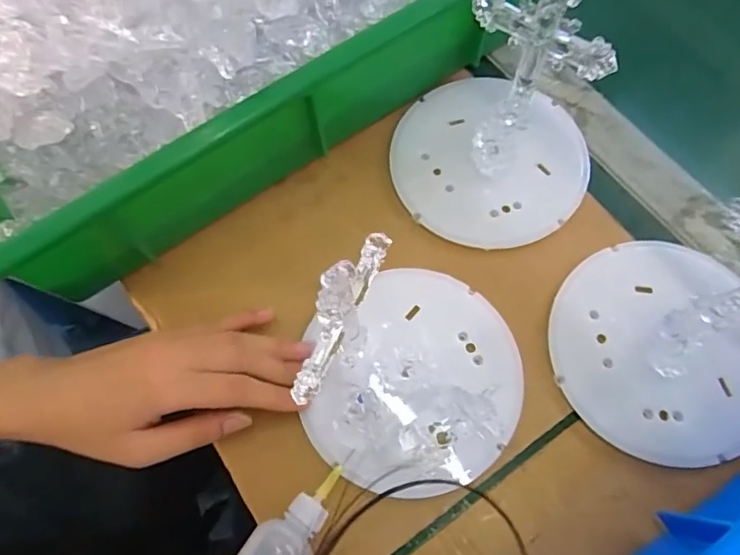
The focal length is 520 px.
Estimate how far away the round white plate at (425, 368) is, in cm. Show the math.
Edges: (300, 413), (521, 413)
True span ≈ 12.9 cm
Span in the image = 521 − 300 = 221 px
Distance from the camera = focal length × true span / span in the image = 520 × 12.9 / 221 = 30.4 cm
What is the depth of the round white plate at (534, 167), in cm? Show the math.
Edges: (388, 163), (590, 163)
True span ≈ 13.6 cm
Span in the image = 590 − 388 = 202 px
Distance from the camera = focal length × true span / span in the image = 520 × 13.6 / 202 = 35.0 cm
